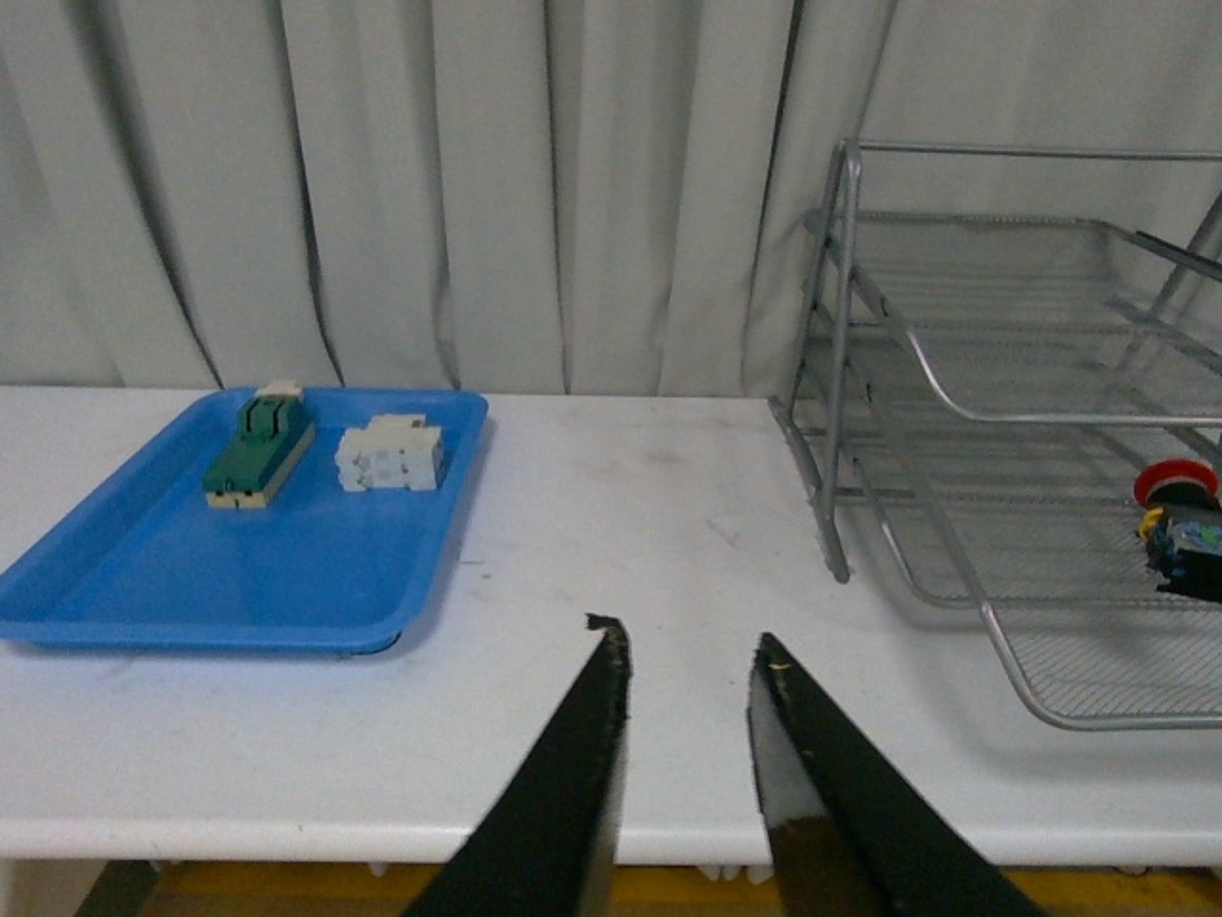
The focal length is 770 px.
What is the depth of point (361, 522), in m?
0.58
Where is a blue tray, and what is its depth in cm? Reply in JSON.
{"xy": [325, 572], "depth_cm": 53.0}
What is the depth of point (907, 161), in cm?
62.5
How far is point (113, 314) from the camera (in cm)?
71.2
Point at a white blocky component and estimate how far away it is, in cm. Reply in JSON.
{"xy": [396, 449], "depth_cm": 60.4}
